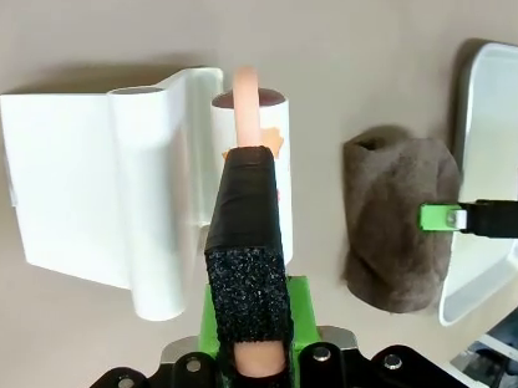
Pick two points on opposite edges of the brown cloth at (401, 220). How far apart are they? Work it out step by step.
Real span: about 17.6 cm
Endpoints: (401, 128), (401, 312)
Span in pixels = 312 - 128 = 184 px
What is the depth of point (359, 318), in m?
0.463
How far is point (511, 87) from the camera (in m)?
0.532
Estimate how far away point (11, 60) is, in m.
0.213
